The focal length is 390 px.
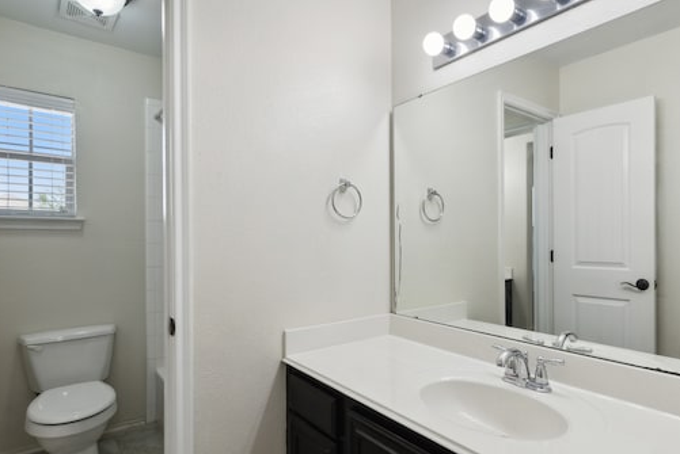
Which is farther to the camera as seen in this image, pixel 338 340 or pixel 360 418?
pixel 338 340

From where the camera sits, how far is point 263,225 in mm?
1465

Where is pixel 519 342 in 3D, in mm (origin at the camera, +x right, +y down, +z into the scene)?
(599, 385, 1250)

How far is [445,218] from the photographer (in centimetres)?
160

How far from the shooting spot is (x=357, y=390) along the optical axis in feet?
3.64

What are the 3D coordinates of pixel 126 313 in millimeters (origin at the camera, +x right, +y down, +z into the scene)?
(-1341, 559, 2617)

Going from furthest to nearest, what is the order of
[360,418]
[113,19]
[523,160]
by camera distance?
[113,19], [523,160], [360,418]

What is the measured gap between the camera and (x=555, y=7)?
120 cm

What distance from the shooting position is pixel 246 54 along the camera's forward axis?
57.5 inches

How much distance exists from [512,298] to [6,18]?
116 inches

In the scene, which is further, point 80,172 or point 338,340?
point 80,172

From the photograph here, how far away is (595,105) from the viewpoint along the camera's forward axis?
1112 mm

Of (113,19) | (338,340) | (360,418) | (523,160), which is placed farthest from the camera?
(113,19)

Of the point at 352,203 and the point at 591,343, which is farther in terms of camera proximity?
the point at 352,203

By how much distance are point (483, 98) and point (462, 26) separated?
0.87 feet

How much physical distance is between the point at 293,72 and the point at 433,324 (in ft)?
3.69

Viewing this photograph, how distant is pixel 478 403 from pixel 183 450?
96 centimetres

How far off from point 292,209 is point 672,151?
3.89 ft

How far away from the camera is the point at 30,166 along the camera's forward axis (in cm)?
243

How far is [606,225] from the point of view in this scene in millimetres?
1085

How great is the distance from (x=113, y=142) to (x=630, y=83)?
2.71 m

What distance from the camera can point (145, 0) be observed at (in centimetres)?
211

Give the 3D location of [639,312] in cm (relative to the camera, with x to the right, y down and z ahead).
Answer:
(83, 24, 101)
